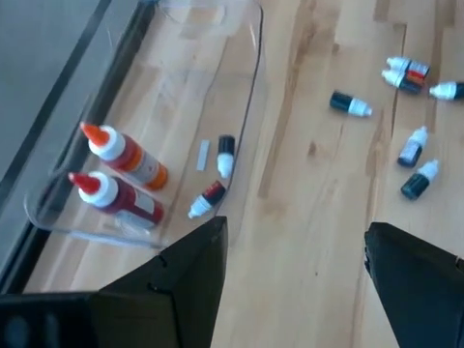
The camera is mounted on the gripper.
Q: Moving the orange-capped dropper bottle near (x=119, y=151) the least distance sideways to touch a side border, which border, left or right, would it touch?
a: right
b: left
A: b
Q: To protect a centred gripper from the red-capped bottle near (x=106, y=192), on which side should a bumper pad go, left or right?
a: right
b: left
A: b
